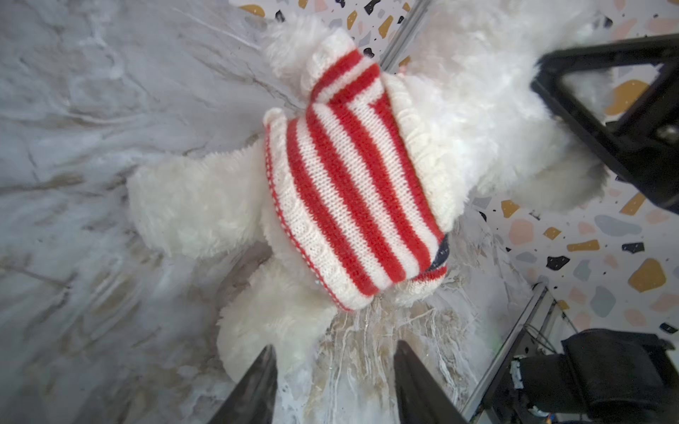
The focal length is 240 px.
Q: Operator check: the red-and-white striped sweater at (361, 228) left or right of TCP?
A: Right!
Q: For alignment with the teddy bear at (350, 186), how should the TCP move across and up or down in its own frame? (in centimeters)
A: Move 0.9 centimeters to the right and 5.1 centimeters up.
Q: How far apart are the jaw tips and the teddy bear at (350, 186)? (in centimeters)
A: Estimated at 7.1 centimeters.
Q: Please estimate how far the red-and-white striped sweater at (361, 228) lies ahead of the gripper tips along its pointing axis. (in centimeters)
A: About 4.3 centimeters.
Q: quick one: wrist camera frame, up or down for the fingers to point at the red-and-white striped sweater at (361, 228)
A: Looks like up.
